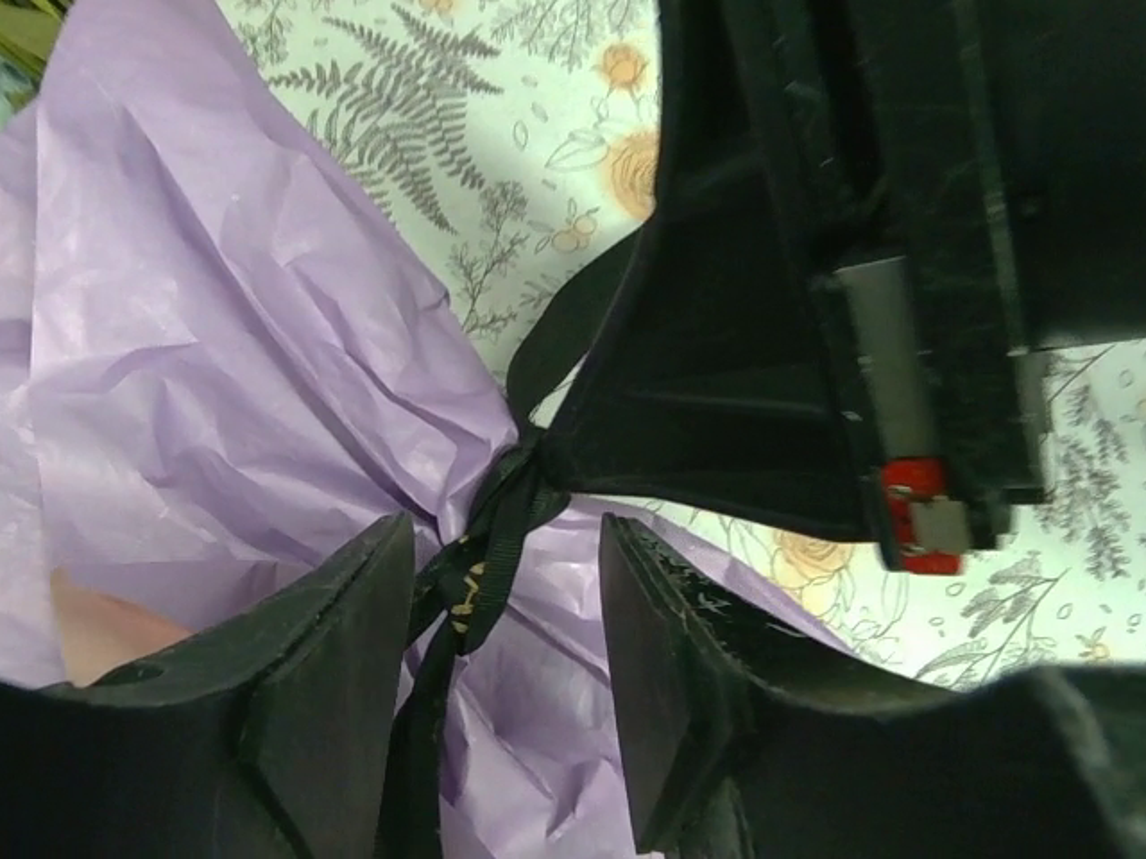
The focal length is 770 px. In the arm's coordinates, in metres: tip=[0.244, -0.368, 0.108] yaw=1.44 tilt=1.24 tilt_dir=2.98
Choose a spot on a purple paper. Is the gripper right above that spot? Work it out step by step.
Purple paper: at (115, 367)
Where the gripper would land: (492, 565)
Error right in the image ~ -0.102 m
Error up in the image ~ 0.055 m
Image right, in the arm's axes = (cos(yaw), sin(yaw)) = (cos(1.44), sin(1.44)) = (0.130, 0.991)
Image up, in the arm's axes = (-sin(yaw), cos(yaw)) = (-0.991, 0.130)
Move = error right * image right + error up * image up = -0.102 * (0.130, 0.991) + 0.055 * (-0.991, 0.130) = (-0.068, -0.094) m
Goal = tip + move = (0.244, -0.368) + (-0.068, -0.094) = (0.176, -0.462) m
Distance to move = sqrt((-0.068)**2 + (-0.094)**2) = 0.116 m
Lined up (within 0.02 m)? 0.116 >= 0.02, so no
